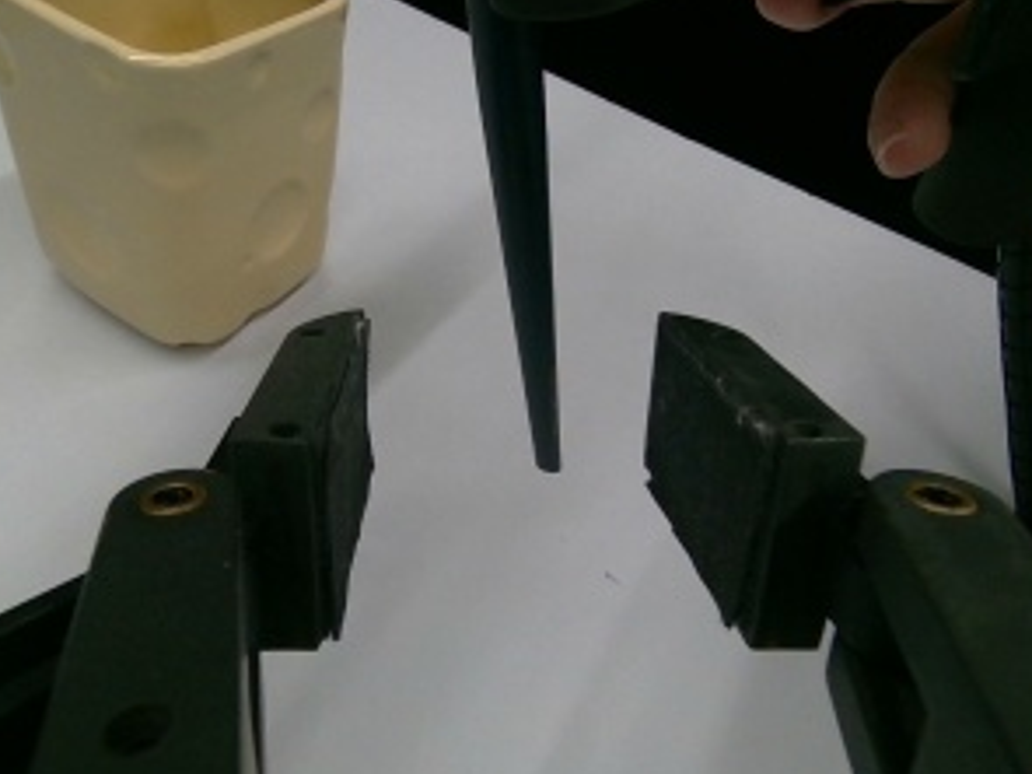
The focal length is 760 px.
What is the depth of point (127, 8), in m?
0.247
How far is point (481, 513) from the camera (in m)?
0.245
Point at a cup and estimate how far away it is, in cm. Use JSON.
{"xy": [166, 127], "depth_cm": 19.4}
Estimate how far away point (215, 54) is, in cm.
18.9
